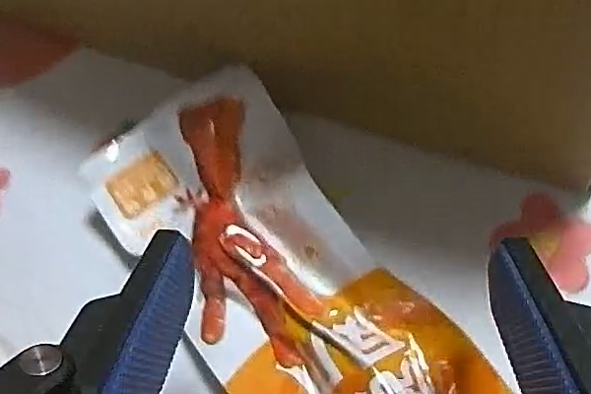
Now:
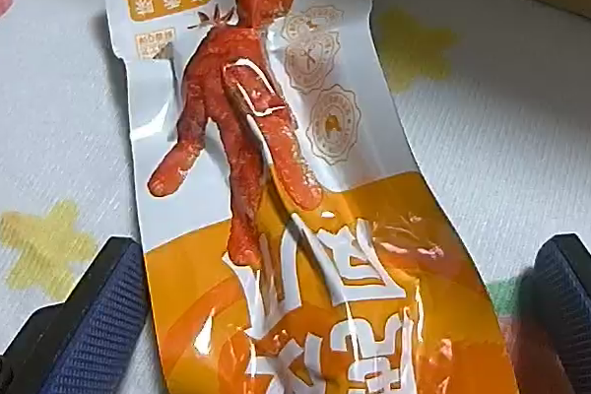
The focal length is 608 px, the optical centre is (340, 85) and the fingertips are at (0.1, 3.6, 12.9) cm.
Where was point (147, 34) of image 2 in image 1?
[142, 227]
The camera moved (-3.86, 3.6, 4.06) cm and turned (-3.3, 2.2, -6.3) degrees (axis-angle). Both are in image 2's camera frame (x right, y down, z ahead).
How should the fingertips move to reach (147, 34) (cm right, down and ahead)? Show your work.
Match in image 1: (142, 227)
Lens distortion: too large to triangulate
Estimated depth ≈ 14.5 cm
Right of the camera ≈ -4.8 cm
Down from the camera ≈ -1.3 cm
From the fingertips = (right, down, depth) − fingertips = (-4.8, -1.3, 14.5) − (0.1, 3.6, 12.9) = (-4.9, -4.9, 1.6) cm
If I closed now, would that point be between the fingertips? no
